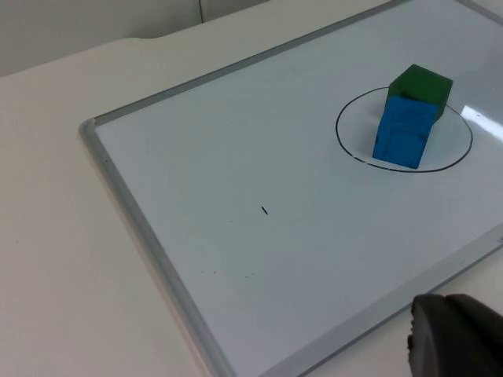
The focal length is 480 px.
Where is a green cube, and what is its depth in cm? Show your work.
Location: (420, 84)
Opposite edges: (397, 78), (446, 102)
Span in pixels = √((446 - 397)² + (102 - 78)²) = 55 px
True span ≈ 5.7 cm
Distance = focal length · true span / span in pixels = 480 · 5.7 / 55 = 49.7 cm
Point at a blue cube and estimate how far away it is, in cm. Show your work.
Location: (407, 121)
Opposite edges: (395, 164), (413, 101)
Span in pixels = √((413 - 395)² + (164 - 101)²) = 66 px
True span ≈ 6.7 cm
Distance = focal length · true span / span in pixels = 480 · 6.7 / 66 = 48.7 cm
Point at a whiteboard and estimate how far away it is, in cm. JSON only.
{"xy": [288, 245], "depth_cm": 45.6}
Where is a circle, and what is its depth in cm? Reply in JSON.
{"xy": [449, 143], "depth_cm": 53.4}
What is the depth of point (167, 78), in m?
0.641
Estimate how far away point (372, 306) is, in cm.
41.2
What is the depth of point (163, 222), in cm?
48.3
